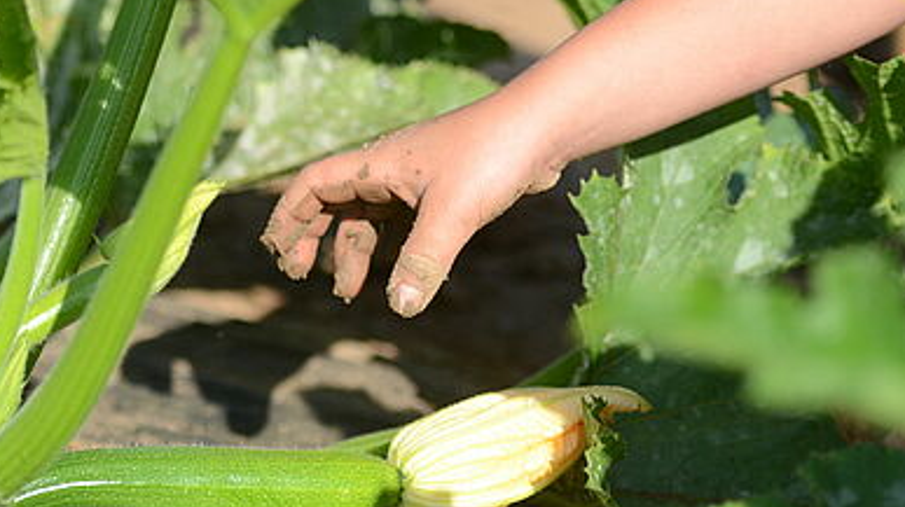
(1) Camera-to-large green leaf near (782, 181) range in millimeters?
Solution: 1194 millimetres
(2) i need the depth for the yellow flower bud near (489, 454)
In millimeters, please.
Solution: 1107 millimetres
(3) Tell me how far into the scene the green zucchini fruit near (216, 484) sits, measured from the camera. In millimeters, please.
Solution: 1068 millimetres
